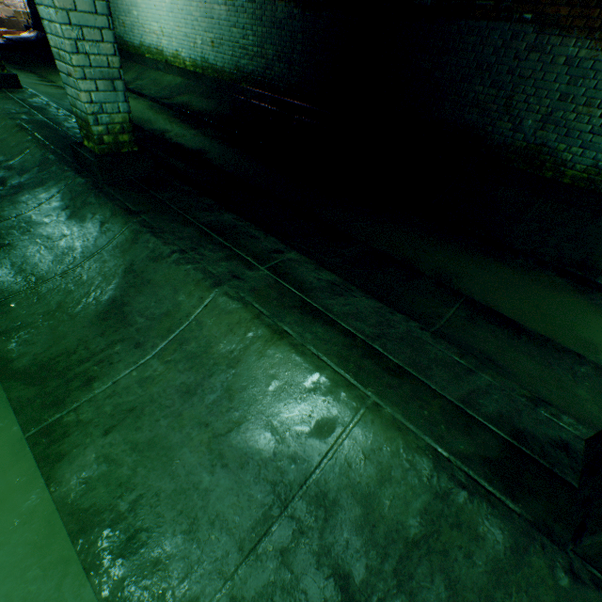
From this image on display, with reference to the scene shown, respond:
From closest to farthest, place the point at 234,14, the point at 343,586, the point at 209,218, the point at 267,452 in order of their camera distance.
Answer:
1. the point at 343,586
2. the point at 267,452
3. the point at 209,218
4. the point at 234,14

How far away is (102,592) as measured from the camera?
1219 mm

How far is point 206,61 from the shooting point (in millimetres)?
8375

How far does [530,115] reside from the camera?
4449 millimetres

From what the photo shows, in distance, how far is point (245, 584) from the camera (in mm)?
1263

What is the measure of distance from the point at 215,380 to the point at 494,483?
1.51 meters

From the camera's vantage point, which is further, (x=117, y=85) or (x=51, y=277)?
(x=117, y=85)

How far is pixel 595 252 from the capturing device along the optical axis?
402cm

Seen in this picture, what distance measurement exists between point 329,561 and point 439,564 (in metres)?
0.46

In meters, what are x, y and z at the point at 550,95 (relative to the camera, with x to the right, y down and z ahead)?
(3.50, -2.88, 4.22)

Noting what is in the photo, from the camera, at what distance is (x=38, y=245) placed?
9.02ft

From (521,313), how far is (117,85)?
184 inches

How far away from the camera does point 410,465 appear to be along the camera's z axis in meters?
1.42

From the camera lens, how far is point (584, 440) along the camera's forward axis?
5.21ft

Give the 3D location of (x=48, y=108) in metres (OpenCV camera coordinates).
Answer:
(-4.21, -3.21, 5.02)

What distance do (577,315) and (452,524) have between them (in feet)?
10.3

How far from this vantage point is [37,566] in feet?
4.39

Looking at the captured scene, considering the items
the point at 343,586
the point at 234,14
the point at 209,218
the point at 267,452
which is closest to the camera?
the point at 343,586

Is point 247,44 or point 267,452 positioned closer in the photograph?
point 267,452

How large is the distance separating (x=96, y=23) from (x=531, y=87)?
5400 millimetres

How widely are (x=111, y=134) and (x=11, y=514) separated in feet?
10.7

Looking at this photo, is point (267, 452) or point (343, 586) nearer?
point (343, 586)

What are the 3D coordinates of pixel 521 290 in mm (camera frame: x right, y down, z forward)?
(2555, -125, 3486)
